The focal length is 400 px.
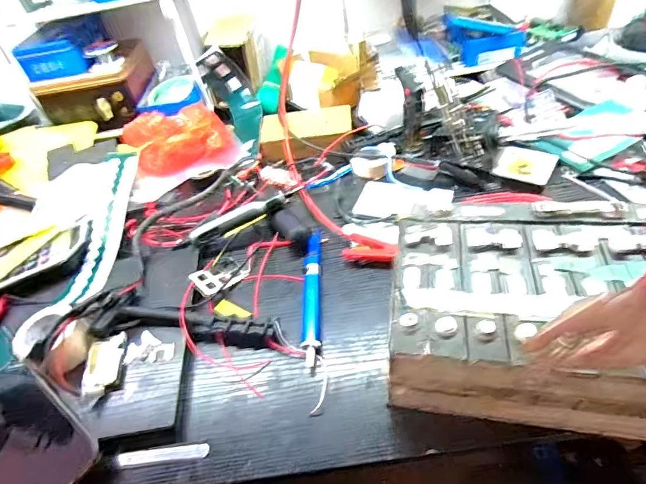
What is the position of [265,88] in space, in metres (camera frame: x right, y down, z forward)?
(-0.111, -0.294, 0.768)

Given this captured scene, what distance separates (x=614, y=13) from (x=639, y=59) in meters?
0.153

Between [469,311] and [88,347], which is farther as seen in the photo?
[88,347]

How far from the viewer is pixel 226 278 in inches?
19.63

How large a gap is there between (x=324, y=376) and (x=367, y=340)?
0.060 meters

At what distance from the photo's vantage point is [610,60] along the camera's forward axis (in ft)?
2.256

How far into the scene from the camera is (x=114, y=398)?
394 mm

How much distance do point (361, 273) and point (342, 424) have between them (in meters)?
0.182

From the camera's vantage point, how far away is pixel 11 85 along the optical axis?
86.2 centimetres

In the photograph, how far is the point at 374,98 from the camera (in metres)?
0.701

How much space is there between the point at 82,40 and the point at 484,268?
87.2 cm

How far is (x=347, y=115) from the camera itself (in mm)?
676

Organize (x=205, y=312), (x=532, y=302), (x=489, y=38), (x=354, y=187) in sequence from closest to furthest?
(x=532, y=302) < (x=205, y=312) < (x=354, y=187) < (x=489, y=38)

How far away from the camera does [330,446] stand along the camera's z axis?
0.349 metres

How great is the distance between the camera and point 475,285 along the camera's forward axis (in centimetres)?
33.3

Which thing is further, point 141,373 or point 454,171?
point 454,171

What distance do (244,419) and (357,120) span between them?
52.2cm

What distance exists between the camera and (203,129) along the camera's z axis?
63.8 cm

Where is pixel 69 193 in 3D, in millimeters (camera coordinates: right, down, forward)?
(-370, -71, 576)

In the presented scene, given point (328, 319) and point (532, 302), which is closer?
point (532, 302)

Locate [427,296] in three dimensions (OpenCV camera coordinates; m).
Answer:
(0.087, 0.045, 0.331)

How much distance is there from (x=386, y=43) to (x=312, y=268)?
556 millimetres

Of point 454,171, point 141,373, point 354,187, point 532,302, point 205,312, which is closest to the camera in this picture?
point 532,302
